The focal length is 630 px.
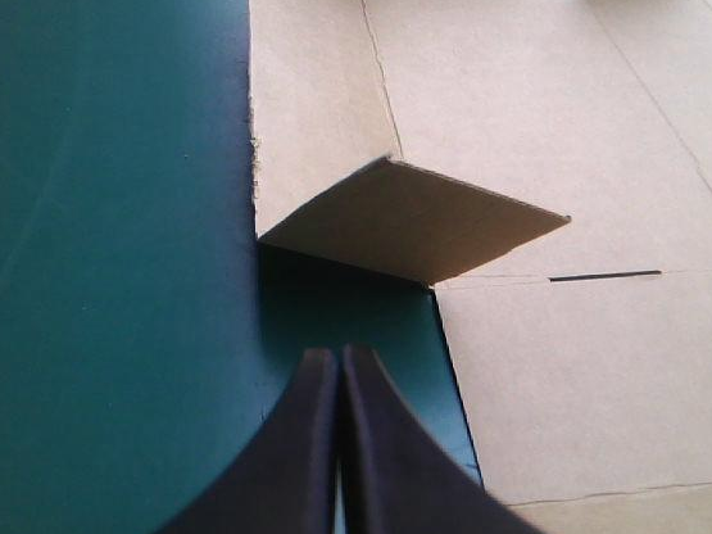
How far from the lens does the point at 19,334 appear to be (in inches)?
11.41

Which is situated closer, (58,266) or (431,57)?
(58,266)

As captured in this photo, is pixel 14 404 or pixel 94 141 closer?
pixel 14 404

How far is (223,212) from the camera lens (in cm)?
34.4

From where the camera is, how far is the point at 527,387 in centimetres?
29.7

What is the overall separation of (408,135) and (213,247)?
0.475ft

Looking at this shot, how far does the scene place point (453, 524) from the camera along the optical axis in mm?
67

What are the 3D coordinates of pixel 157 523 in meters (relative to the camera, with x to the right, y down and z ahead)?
(-0.076, 0.098, 0.249)

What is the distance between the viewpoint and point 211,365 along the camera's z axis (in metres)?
0.290

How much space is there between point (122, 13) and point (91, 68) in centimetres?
6.7

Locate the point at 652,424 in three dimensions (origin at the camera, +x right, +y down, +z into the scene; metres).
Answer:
(0.130, 0.069, 0.291)

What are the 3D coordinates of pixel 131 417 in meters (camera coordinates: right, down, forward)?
(-0.095, 0.064, 0.272)

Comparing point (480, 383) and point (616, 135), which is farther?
point (616, 135)

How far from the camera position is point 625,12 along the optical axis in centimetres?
49.7

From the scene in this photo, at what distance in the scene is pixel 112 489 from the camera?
254 millimetres

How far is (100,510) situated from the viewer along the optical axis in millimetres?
250

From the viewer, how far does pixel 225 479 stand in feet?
0.251

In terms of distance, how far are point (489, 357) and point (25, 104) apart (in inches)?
12.28

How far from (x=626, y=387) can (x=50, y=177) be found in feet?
1.033

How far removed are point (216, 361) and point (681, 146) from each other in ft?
1.027
